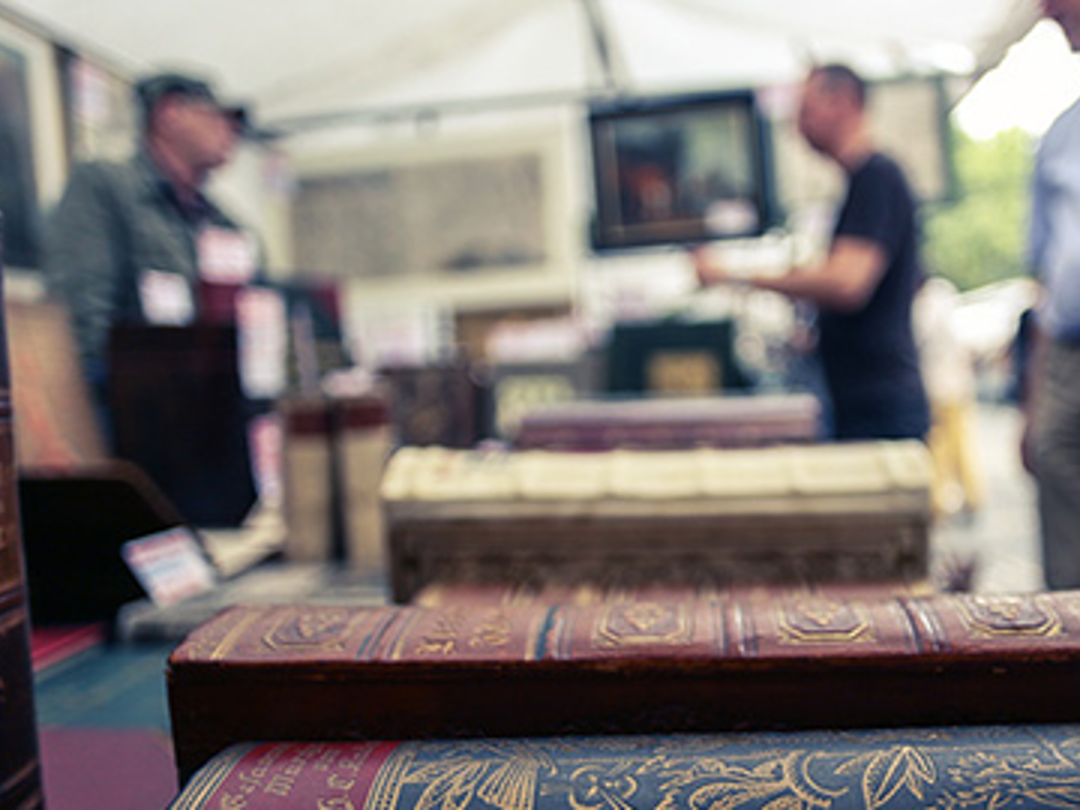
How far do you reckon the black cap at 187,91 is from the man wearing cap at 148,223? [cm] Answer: 37.3
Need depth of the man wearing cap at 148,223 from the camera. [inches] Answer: 90.6
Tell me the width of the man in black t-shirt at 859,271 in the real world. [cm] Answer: 52.3
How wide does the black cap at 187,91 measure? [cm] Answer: 16.3
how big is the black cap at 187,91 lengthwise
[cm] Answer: 28.7
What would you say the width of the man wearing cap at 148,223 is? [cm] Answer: 50.2
